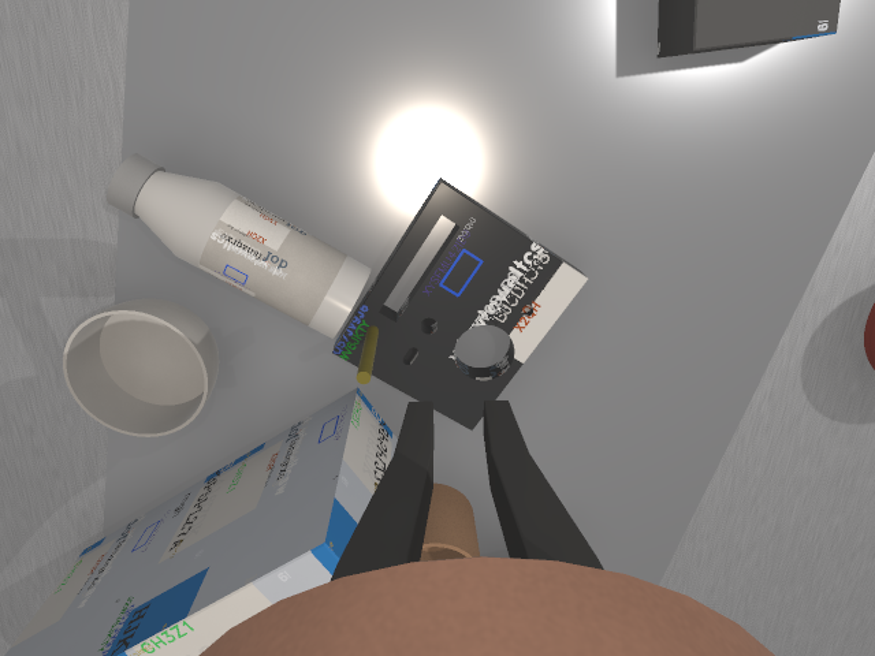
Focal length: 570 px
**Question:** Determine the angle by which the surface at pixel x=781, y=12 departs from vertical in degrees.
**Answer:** 90

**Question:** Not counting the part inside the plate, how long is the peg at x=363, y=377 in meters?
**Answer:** 0.06

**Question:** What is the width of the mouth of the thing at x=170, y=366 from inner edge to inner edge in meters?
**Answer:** 0.07

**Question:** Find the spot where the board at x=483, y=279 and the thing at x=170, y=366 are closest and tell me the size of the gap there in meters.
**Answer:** 0.07

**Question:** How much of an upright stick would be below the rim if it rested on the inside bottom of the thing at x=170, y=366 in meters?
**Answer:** 0.03

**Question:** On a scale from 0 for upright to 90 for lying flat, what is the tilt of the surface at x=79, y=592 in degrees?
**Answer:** 0

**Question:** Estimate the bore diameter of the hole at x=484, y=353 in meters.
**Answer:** 0.04

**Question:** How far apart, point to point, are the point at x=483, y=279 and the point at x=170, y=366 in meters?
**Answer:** 0.20

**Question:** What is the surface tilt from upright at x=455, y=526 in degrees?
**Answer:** 1

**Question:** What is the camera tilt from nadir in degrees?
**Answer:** 21

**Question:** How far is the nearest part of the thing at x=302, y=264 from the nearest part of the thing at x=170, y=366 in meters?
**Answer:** 0.03

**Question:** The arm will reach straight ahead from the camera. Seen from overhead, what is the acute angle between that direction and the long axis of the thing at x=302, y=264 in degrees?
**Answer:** 54

